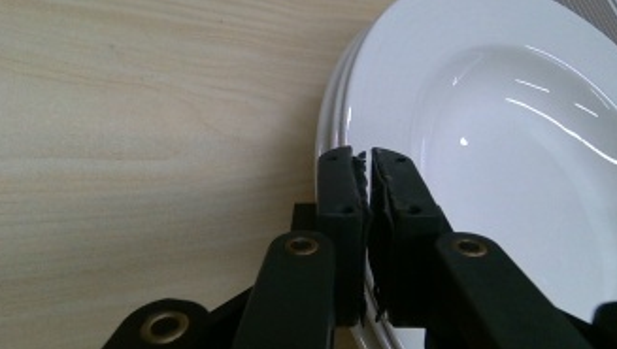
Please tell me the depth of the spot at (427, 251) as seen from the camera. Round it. 8cm
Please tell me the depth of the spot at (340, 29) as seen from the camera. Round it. 21cm
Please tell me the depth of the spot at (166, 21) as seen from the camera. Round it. 17cm
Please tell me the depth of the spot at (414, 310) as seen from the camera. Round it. 8cm
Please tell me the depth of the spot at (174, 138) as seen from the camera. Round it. 15cm
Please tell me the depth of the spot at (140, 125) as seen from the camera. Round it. 14cm
